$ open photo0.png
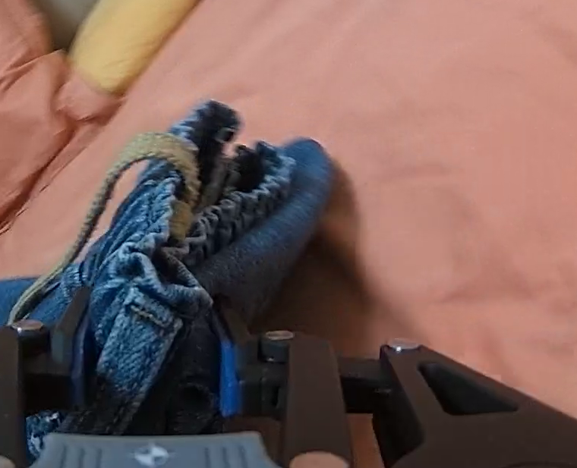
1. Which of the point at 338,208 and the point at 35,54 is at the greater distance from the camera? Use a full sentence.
Given the point at 338,208 and the point at 35,54, the farther one from the lens is the point at 35,54.
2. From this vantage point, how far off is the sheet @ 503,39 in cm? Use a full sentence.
Seen from the camera, the sheet @ 503,39 lies at a depth of 25.0 cm.
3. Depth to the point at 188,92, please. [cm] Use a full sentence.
The distance from the camera to the point at 188,92 comes out to 50.4 cm.
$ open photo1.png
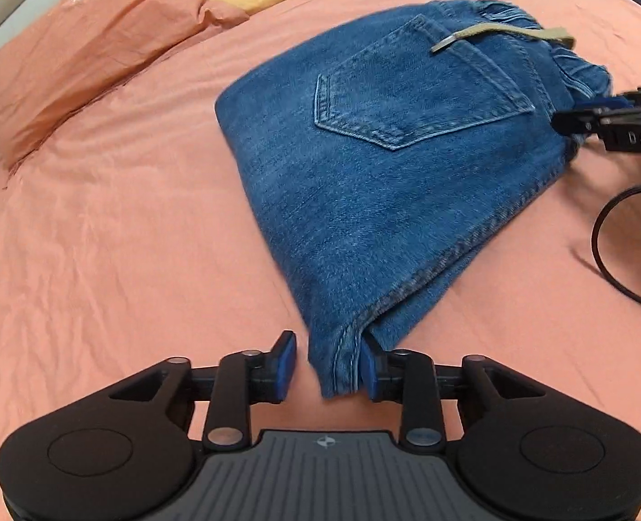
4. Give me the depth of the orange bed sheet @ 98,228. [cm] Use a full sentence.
The estimated depth of the orange bed sheet @ 98,228 from the camera is 30.2 cm.
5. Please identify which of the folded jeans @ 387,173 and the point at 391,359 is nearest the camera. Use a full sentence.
Between the folded jeans @ 387,173 and the point at 391,359, the one that comes first in depth is the point at 391,359.
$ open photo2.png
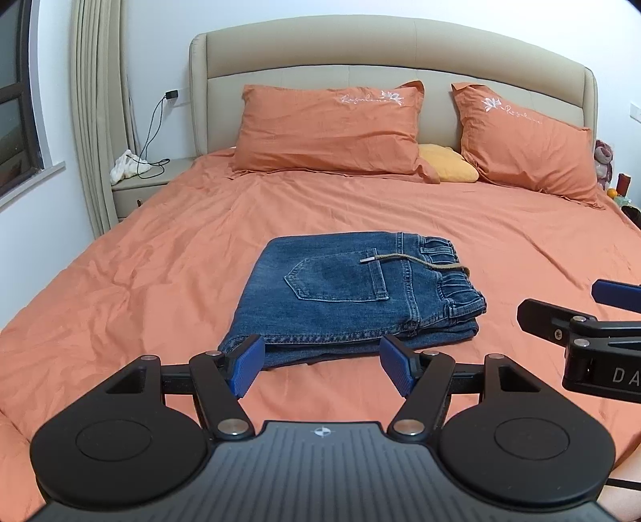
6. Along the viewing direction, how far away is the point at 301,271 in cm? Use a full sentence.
Relative to the camera, the point at 301,271 sits at a depth of 44.6 cm.
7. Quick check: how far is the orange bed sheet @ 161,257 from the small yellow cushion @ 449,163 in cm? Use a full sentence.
Taking depth into account, the orange bed sheet @ 161,257 and the small yellow cushion @ 449,163 are 91.6 cm apart.
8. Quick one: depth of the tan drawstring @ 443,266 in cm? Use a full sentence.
The camera is separated from the tan drawstring @ 443,266 by 41.9 cm.
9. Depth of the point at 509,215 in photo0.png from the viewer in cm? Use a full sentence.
Measured from the camera, the point at 509,215 in photo0.png is 20.8 cm away.
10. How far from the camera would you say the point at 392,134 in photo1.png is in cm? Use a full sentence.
The distance from the camera to the point at 392,134 in photo1.png comes out to 20.3 cm.
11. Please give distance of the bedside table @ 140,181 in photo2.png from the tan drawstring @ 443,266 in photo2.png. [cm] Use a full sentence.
The bedside table @ 140,181 in photo2.png and the tan drawstring @ 443,266 in photo2.png are 133.9 cm apart.
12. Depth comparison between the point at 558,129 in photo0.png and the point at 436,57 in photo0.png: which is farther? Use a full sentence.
Given the point at 558,129 in photo0.png and the point at 436,57 in photo0.png, the farther one from the lens is the point at 436,57 in photo0.png.
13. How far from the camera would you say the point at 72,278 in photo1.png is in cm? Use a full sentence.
The scene depth at the point at 72,278 in photo1.png is 27.8 cm.
